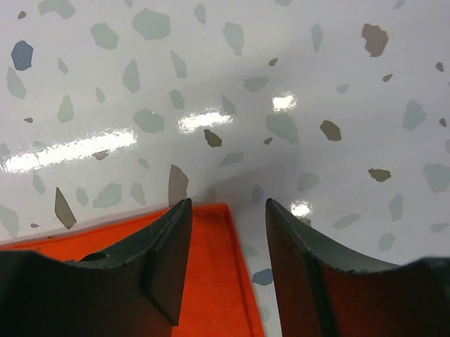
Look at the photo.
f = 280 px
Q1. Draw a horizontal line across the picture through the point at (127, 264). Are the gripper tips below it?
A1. No.

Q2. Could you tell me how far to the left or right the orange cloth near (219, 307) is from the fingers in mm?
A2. 6 mm to the left or so.

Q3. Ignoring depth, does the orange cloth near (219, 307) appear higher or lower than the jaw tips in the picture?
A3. In the picture, the orange cloth near (219, 307) appears lower than the jaw tips.

